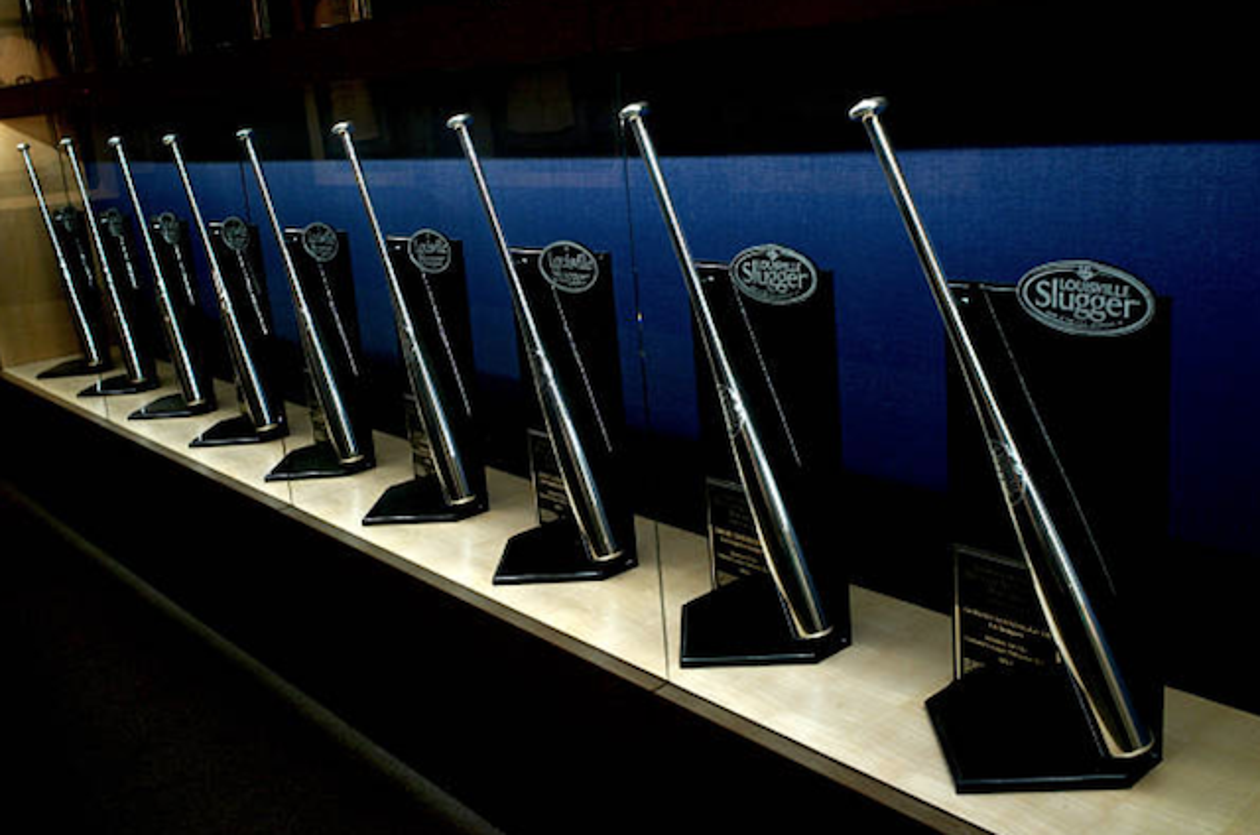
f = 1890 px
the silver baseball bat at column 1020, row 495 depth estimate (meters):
2.34
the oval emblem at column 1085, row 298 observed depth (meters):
2.25
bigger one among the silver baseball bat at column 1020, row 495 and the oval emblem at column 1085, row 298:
silver baseball bat
